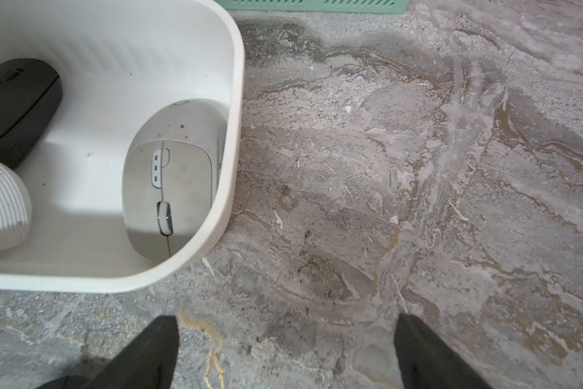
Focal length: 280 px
(1) the 3d offset from hand to the grey mouse at (x=173, y=162) in hand frame
(in inches) Format: JSON Use signs: + is left and up and forward.
Solution: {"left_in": 3.0, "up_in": 0.7, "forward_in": 3.5}
(2) The storage box at (x=140, y=50): lateral and vertical shift needed to align the TCP? (in inches) Format: JSON Count left and up as positive.
Solution: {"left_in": 4.8, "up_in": 2.7}
(3) Range to the storage box at (x=140, y=50)? (in inches) Format: JSON
Solution: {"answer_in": 8.6}
